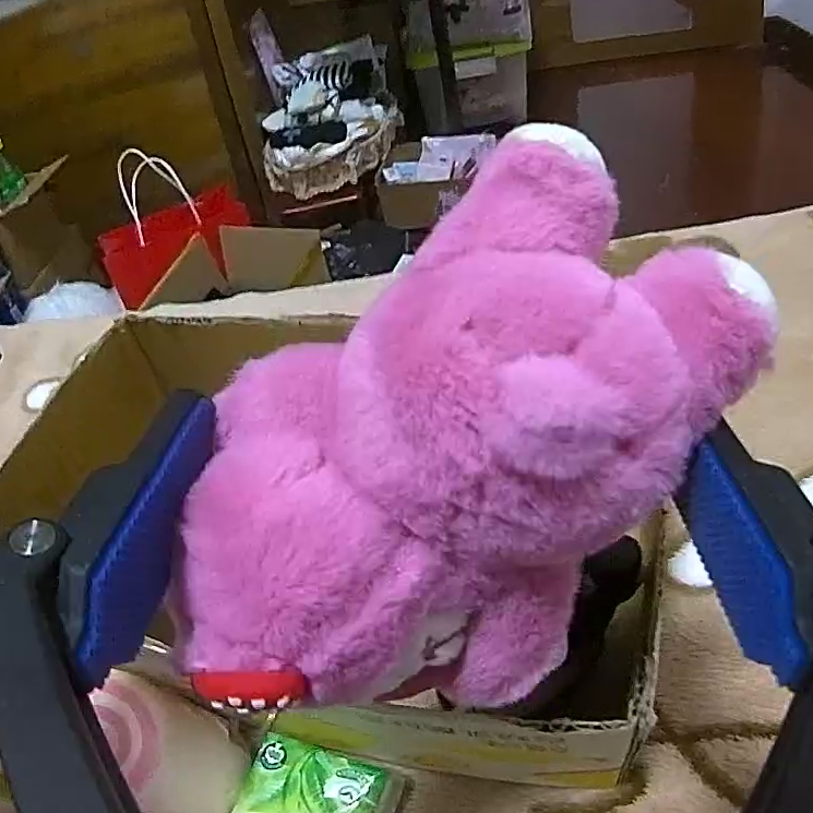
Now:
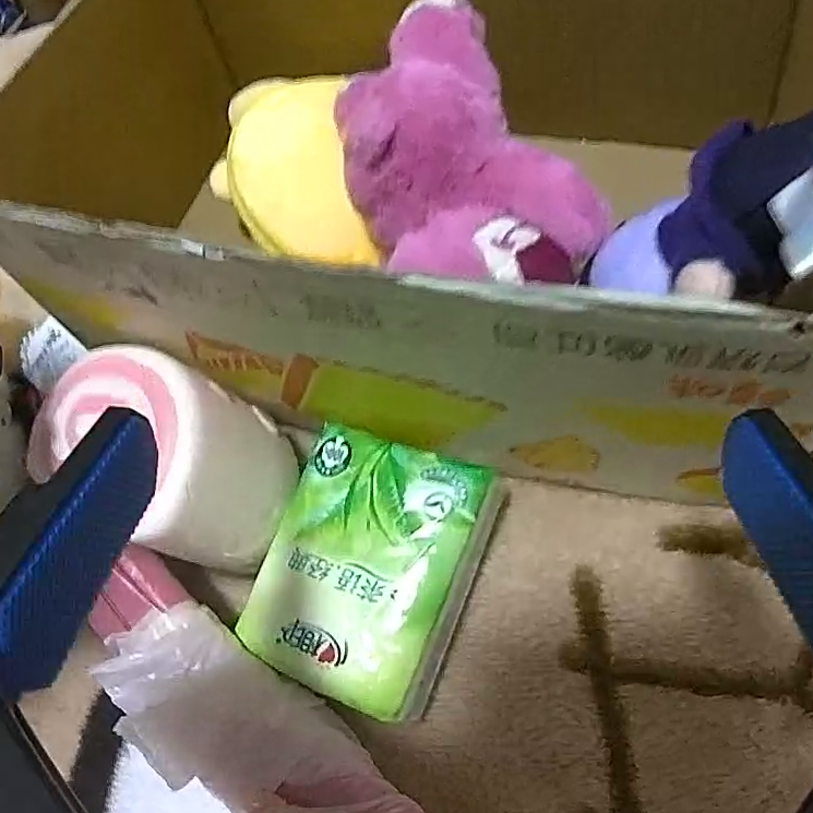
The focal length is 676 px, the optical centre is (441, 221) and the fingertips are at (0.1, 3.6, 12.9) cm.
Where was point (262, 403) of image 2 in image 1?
[223, 714]
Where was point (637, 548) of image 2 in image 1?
out of view
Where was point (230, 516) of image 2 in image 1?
[199, 793]
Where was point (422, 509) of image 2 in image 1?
[337, 796]
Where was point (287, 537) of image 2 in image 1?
[242, 809]
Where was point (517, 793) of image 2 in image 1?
out of view
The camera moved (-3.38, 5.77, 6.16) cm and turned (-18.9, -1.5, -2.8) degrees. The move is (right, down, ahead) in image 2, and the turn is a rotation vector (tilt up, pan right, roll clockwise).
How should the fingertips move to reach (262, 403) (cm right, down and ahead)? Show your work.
Match in image 1: (223, 714)
Lens distortion: too large to triangulate
Estimated depth ≈ 19.5 cm
Right of the camera ≈ -5.4 cm
Down from the camera ≈ 5.5 cm
Offset = (right, down, depth) - fingertips = (-5.4, 5.5, 19.5) - (0.1, 3.6, 12.9) = (-5.5, 1.9, 6.6) cm
Between the fingers? no
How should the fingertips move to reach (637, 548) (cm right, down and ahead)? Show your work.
Match in image 1: out of view, so can't triangulate
Estimated depth ≈ 17.0 cm
Right of the camera ≈ 5.6 cm
Down from the camera ≈ 9.3 cm
Offset = (right, down, depth) - fingertips = (5.6, 9.3, 17.0) - (0.1, 3.6, 12.9) = (5.5, 5.7, 4.1) cm
Between the fingers? no
